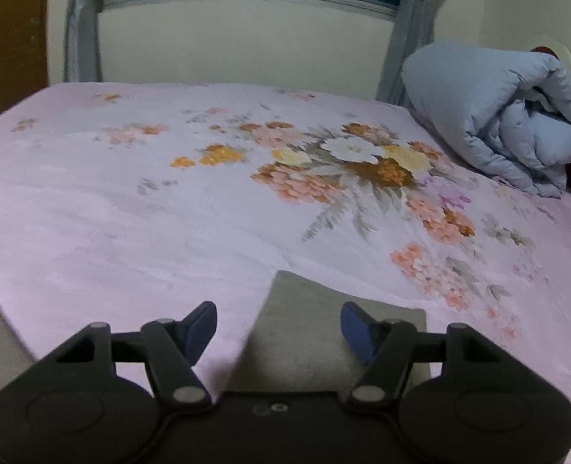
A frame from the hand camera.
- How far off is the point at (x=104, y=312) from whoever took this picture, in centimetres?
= 20.2
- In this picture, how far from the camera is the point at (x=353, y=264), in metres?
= 0.285
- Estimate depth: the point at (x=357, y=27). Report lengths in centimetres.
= 120.1
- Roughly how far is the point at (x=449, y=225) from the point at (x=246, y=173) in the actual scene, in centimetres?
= 28.9
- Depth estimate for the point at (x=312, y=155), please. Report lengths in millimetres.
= 486
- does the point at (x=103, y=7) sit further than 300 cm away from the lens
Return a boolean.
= false
